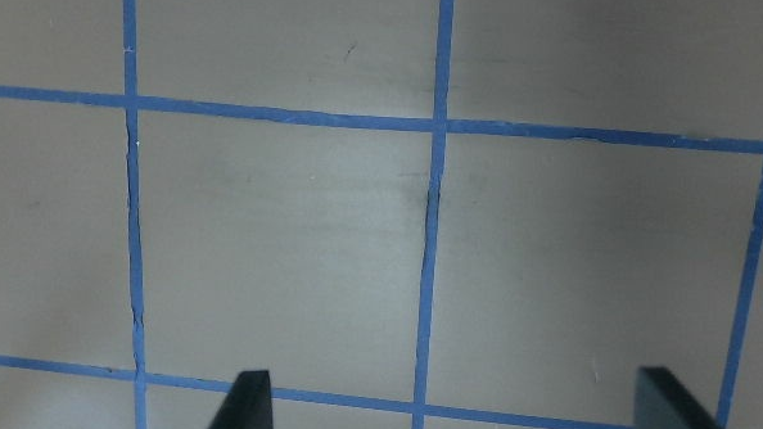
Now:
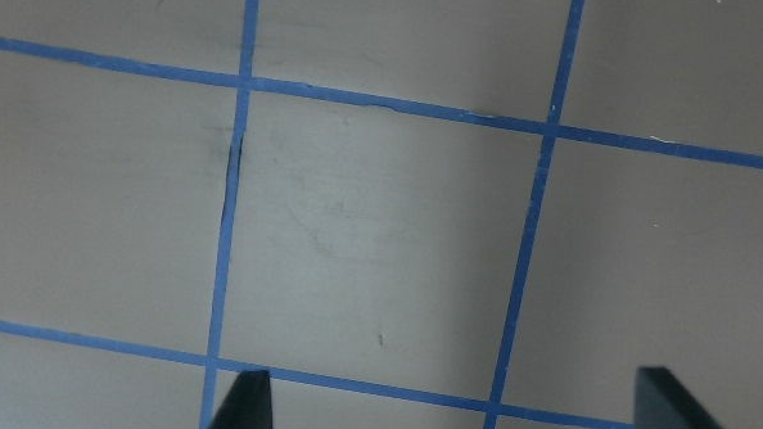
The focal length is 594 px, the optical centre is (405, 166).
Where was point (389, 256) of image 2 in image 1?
[600, 291]
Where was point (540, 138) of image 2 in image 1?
[761, 157]
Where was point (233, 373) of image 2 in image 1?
[439, 418]
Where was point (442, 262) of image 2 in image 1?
[658, 294]
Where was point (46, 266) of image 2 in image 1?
[248, 324]
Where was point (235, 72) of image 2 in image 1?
[430, 116]
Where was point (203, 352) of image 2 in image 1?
[409, 399]
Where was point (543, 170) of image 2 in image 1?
out of view
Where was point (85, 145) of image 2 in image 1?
[280, 202]
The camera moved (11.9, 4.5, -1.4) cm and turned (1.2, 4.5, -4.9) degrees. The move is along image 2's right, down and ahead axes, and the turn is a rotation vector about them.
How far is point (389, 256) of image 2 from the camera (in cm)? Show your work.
In image 1: (600, 291)
Lens distortion: small
Corrected for the turn = (600, 291) rotated by (-1.2, -4.5, 4.9) degrees = (539, 315)
Shift in x = 539 - 389 = 150 px
Pixels from centre = 539 - 405 = 134 px
Depth = (focal length · move right - pixels from centre · move ahead) / shift = (594 · 11.9 - 134 · (-1.4)) / 150 = (7068.6 - (-187.6)) / 150 = 7256.2 / 150 = 48.4 cm
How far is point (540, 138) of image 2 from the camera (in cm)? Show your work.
In image 1: (761, 157)
Lens distortion: small
Corrected for the turn = (761, 157) rotated by (-1.2, -4.5, 4.9) degrees = (699, 197)
Shift in x = 699 - 540 = 159 px
Pixels from centre = 699 - 405 = 294 px
Depth = (focal length · move right - pixels from centre · move ahead) / shift = (594 · 11.9 - 294 · (-1.4)) / 159 = (7068.6 - (-411.6)) / 159 = 7480.2 / 159 = 47.0 cm
